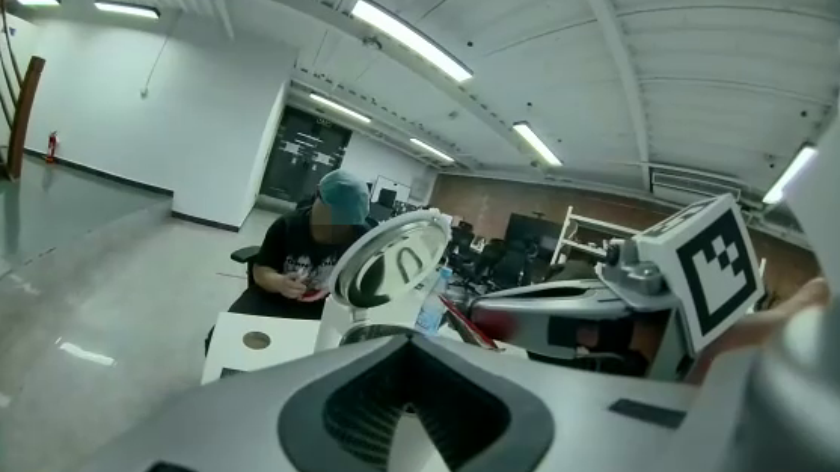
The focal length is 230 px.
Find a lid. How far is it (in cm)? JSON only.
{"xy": [401, 251], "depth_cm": 19.8}
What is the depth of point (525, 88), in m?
2.256
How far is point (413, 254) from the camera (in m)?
0.216
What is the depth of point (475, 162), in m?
5.397
